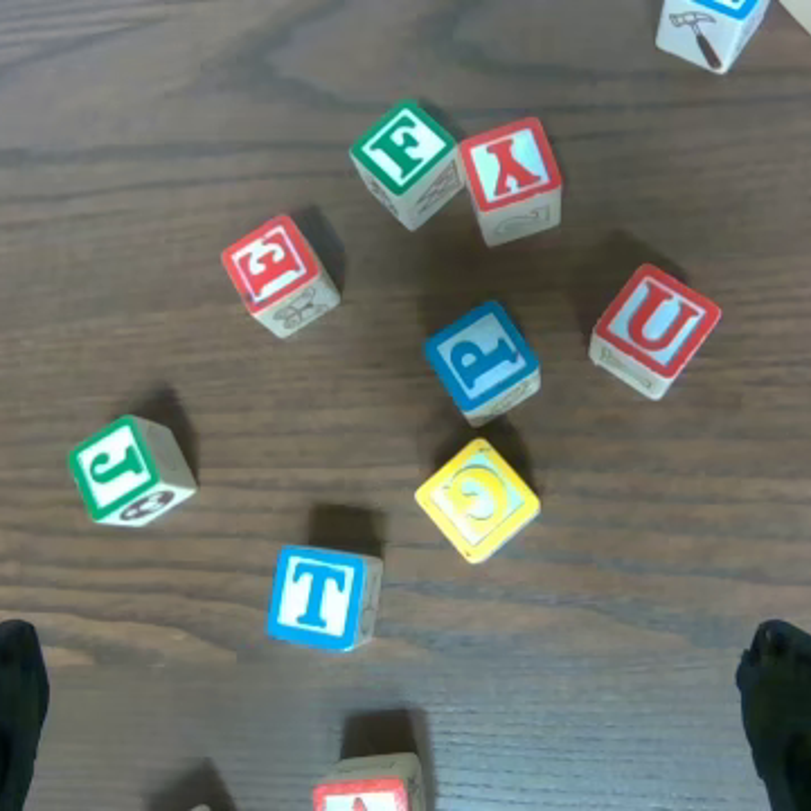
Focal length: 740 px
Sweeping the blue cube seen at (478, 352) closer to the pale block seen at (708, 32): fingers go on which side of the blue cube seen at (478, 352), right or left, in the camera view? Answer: left
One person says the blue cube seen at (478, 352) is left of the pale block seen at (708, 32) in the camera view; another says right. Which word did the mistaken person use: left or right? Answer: right
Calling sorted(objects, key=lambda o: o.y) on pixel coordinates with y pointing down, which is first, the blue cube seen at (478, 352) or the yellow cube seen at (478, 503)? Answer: the blue cube
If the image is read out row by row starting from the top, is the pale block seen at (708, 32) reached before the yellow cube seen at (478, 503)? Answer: yes
